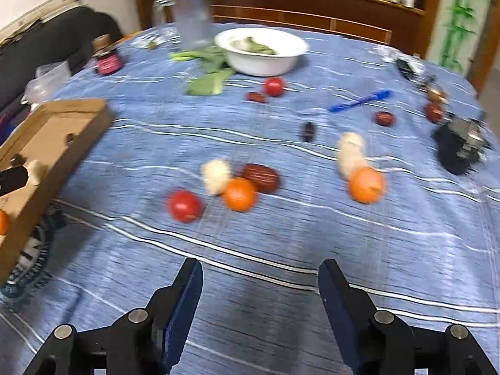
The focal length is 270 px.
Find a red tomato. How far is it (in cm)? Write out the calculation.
Position in the image: (185, 205)
Opposite edges: (180, 222), (190, 191)
Size in the image = √((190 − 180)² + (222 − 191)²) = 33 px
Physical size ≈ 3.0 cm
Depth = focal length × physical size ÷ size in the image = 270 × 3.0 ÷ 33 = 24.5 cm
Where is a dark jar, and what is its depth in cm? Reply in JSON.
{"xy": [107, 60], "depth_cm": 45.1}
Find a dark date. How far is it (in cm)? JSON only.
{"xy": [260, 176], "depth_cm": 25.7}
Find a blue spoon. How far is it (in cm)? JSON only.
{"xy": [359, 101], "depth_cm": 36.5}
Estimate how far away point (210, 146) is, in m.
0.31
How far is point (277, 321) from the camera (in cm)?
19.1
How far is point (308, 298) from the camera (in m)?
0.20
